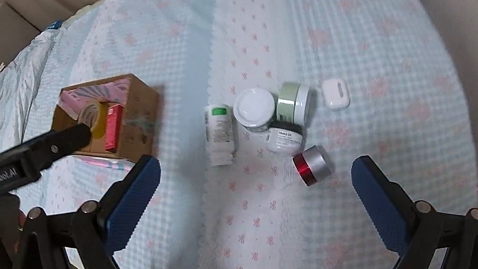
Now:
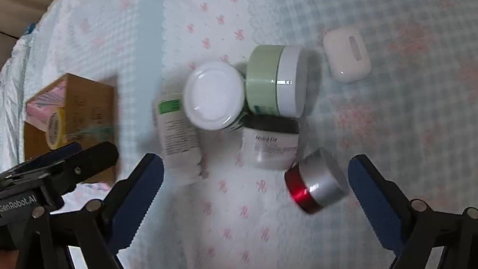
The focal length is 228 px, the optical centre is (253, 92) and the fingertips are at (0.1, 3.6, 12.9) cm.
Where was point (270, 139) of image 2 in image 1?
[287, 134]
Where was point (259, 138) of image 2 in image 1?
[281, 133]
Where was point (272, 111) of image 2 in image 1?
[290, 120]
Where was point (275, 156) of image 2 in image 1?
[289, 145]
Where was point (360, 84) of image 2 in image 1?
[341, 112]
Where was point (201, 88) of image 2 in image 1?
[247, 101]
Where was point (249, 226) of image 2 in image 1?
[263, 199]
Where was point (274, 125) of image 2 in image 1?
[290, 128]
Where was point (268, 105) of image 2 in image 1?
[288, 116]
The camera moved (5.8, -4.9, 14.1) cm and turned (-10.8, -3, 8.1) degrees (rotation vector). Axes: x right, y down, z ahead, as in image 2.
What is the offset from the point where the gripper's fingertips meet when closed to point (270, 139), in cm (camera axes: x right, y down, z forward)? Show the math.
Match in image 1: (287, 134)
Lens distortion: small
With the camera's turn undone = (287, 134) rotated by (10.8, 3, -8.1) degrees = (301, 85)
Shift in y = 85 - 139 = -54 px
Pixels from centre = 85 - 92 = -7 px
Depth = (focal length * move down - pixels from centre * move ahead) / shift = (228 * (-4.9) - (-7) * 14.1) / (-54) = (-1117.2 - (-98.7)) / (-54) = -1018.5 / (-54) = 18.9 cm
Right of the camera = (x - centre x) * depth / focal length = (270 - 253) * 18.9 / 228 = 1.4 cm
Down from the camera = (y - centre y) * depth / focal length = (139 - 92) * 18.9 / 228 = 3.9 cm
From the fingertips = (right, down, depth) - fingertips = (1.4, 3.9, 18.9) - (0.1, 3.6, 12.9) = (1.3, 0.3, 6.0) cm
Between the fingers? no
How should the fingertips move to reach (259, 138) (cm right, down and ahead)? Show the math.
Match in image 1: (281, 133)
Lens distortion: small
With the camera's turn undone = (281, 133) rotated by (10.8, 3, -8.1) degrees = (295, 85)
Shift in y = 85 - 138 = -53 px
Pixels from centre = 85 - 92 = -7 px
Depth = (focal length * move down - pixels from centre * move ahead) / shift = (228 * (-4.9) - (-7) * 14.1) / (-53) = (-1117.2 - (-98.7)) / (-53) = -1018.5 / (-53) = 19.2 cm
Right of the camera = (x - centre x) * depth / focal length = (259 - 253) * 19.2 / 228 = 0.5 cm
Down from the camera = (y - centre y) * depth / focal length = (138 - 92) * 19.2 / 228 = 3.9 cm
From the fingertips = (right, down, depth) - fingertips = (0.5, 3.9, 19.2) - (0.1, 3.6, 12.9) = (0.4, 0.3, 6.3) cm
Between the fingers? no
